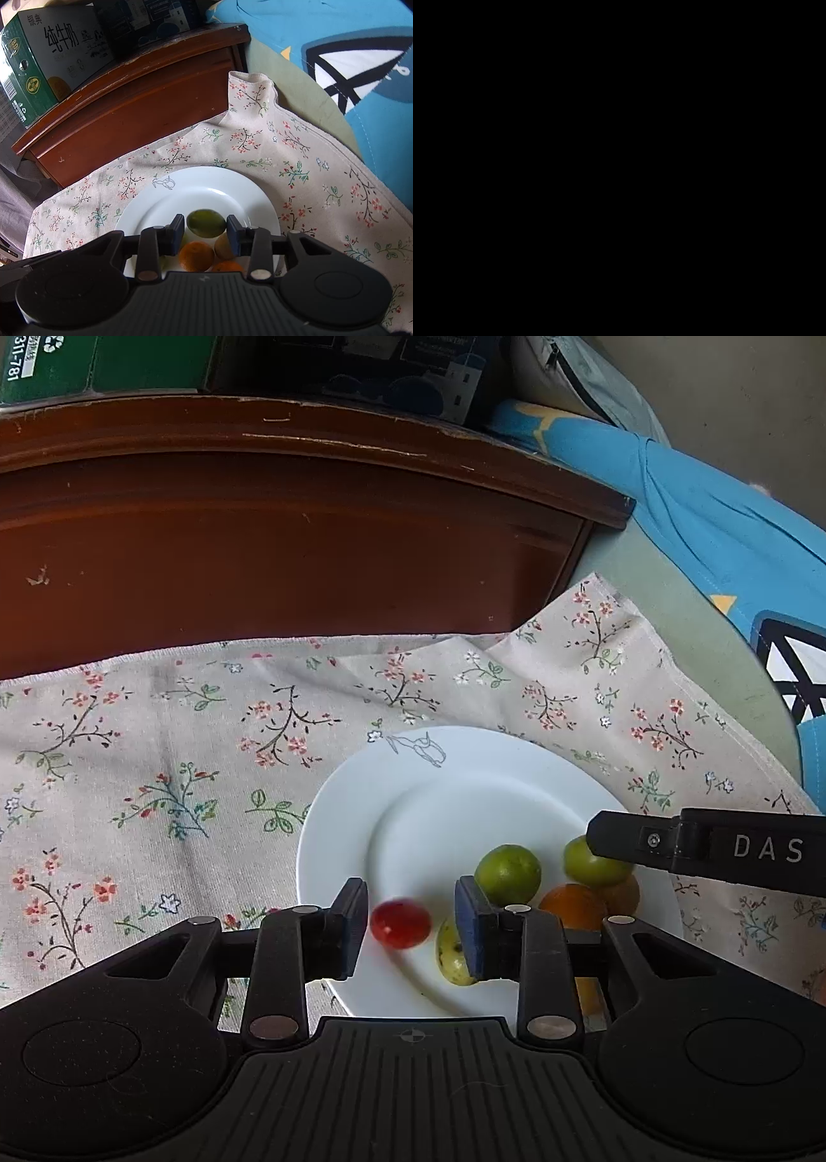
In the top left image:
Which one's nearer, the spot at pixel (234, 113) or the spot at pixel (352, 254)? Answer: the spot at pixel (352, 254)
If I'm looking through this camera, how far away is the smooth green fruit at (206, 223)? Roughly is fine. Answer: 14 cm
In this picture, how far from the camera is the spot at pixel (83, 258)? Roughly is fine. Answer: 6 cm
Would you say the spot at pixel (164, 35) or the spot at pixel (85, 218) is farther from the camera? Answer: the spot at pixel (164, 35)
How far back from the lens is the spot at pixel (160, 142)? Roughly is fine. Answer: 35 cm
